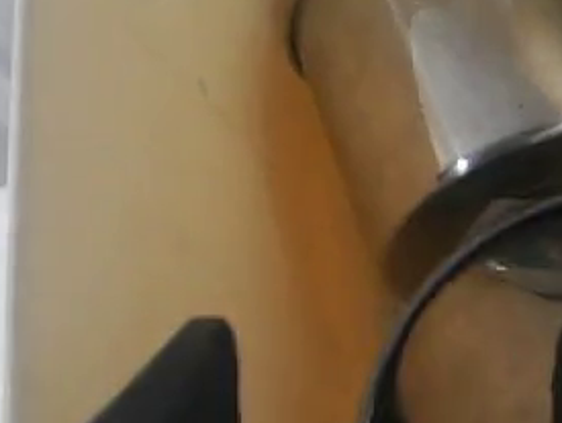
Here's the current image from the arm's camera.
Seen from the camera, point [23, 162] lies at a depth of 16.8 cm.
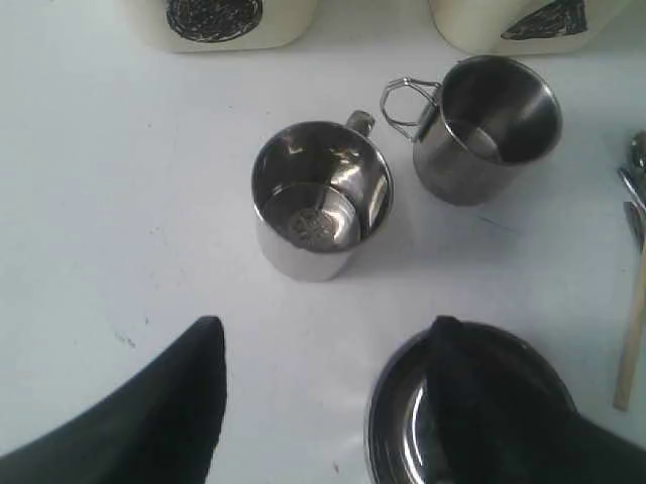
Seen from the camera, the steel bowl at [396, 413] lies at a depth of 29.7 cm.
